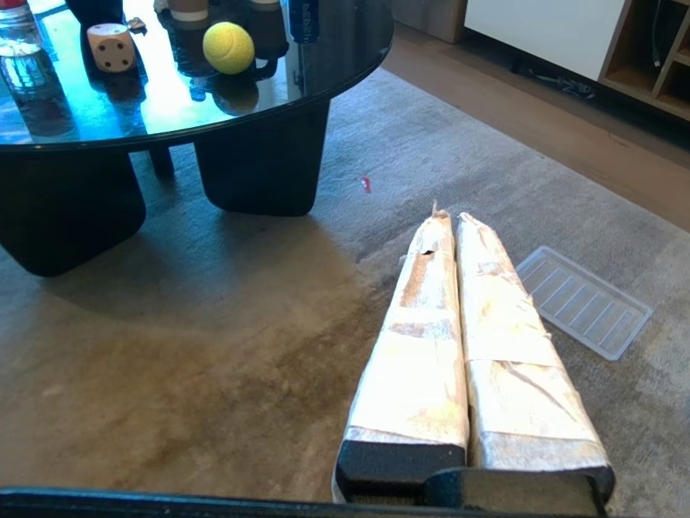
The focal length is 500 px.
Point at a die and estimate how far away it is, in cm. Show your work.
Location: (111, 41)
Opposite edges: (91, 53), (132, 41)
Size in the image = √((132 − 91)² + (53 − 41)²) = 43 px
Real size ≈ 5.2 cm
Depth = focal length × real size ÷ size in the image = 500 × 5.2 ÷ 43 = 60.5 cm
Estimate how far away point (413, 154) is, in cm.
139.6
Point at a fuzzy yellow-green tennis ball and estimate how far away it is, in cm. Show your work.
Location: (227, 42)
Opposite edges: (203, 48), (254, 48)
Size in the image = 254 − 203 = 51 px
Real size ≈ 6.5 cm
Depth = focal length × real size ÷ size in the image = 500 × 6.5 ÷ 51 = 63.7 cm
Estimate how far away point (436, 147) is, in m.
1.436
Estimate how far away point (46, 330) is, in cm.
87.0
